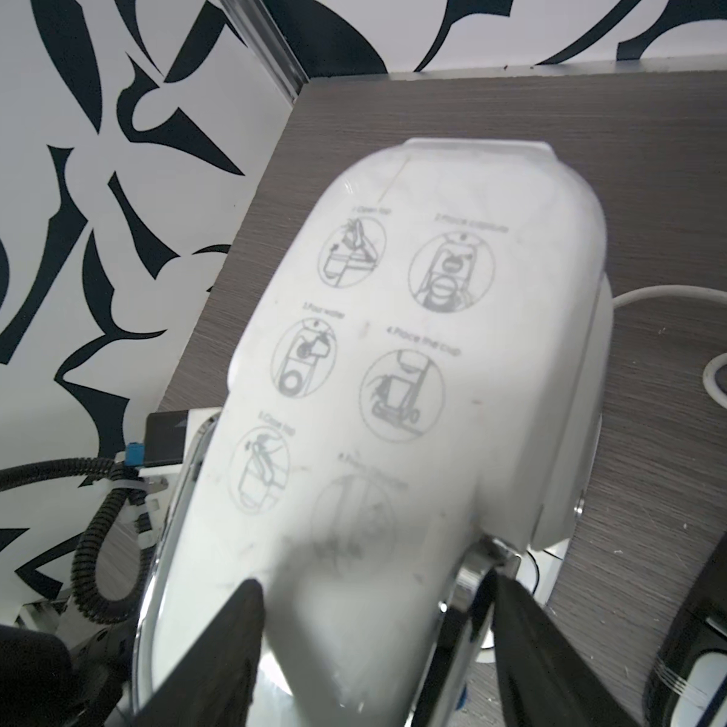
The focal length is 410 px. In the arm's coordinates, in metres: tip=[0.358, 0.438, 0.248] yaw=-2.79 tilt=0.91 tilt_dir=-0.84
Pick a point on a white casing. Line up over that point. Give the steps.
White casing: at (378, 455)
Where the gripper would land: (390, 599)
Error right in the image ≈ -0.001 m
Error up in the image ≈ 0.030 m
Image right, in the arm's axes = (cos(yaw), sin(yaw)) = (cos(-2.79), sin(-2.79)) = (-0.939, -0.344)
Image up, in the arm's axes = (-sin(yaw), cos(yaw)) = (0.344, -0.939)
Move = error right × image right + error up × image up = -0.001 × (-0.939, -0.344) + 0.030 × (0.344, -0.939) = (0.011, -0.028) m
Target = tip + move = (0.358, 0.438) + (0.011, -0.028) = (0.369, 0.410) m
Length of the move = √(0.011² + (-0.028)²) = 0.030 m
Lined up before moving (within 0.02 m)? 0.030 ≥ 0.02, so no
